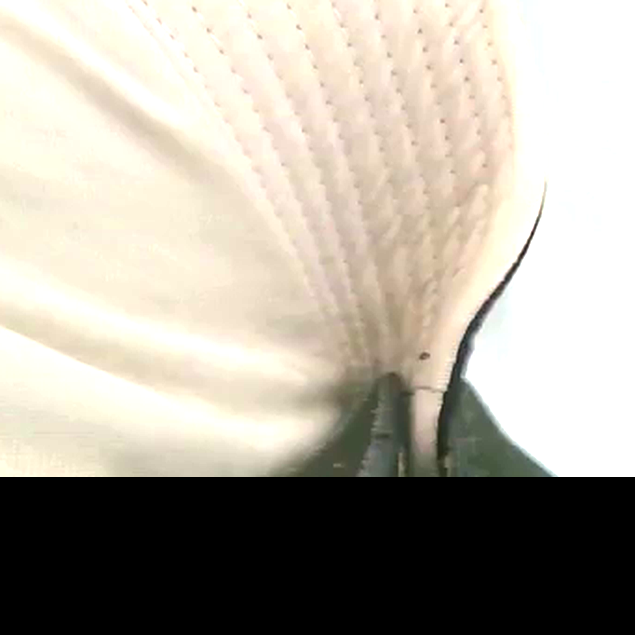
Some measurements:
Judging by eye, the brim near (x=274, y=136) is 163 mm from the camera.
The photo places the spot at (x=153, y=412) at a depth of 155 mm.
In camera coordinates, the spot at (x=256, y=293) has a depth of 164 mm.
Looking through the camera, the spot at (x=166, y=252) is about 161 mm away.
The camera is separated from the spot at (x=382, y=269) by 163 mm.
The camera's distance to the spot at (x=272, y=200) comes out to 164 mm.
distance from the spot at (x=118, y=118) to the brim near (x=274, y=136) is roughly 32 mm
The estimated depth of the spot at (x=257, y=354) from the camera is 163 mm.
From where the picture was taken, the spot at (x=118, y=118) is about 159 mm away.
